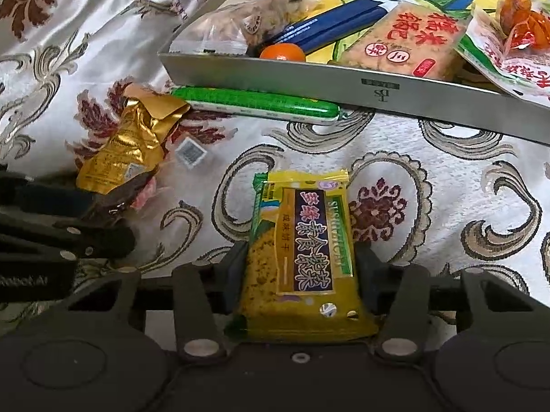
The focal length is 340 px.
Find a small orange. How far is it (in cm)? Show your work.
Location: (283, 52)
Edges: (262, 50), (304, 53)
Size in the image = √((304 - 262)² + (53 - 50)²) = 42 px
Physical size ≈ 2.9 cm
Distance = focal length × physical size / size in the image = 340 × 2.9 / 42 = 23.5 cm
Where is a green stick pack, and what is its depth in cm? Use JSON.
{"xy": [252, 99], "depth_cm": 24.1}
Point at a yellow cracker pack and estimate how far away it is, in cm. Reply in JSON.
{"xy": [302, 255], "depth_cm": 13.3}
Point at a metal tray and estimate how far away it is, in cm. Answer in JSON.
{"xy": [387, 93], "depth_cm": 20.2}
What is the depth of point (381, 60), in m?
0.220
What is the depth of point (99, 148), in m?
0.227
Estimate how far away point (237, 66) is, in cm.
22.8
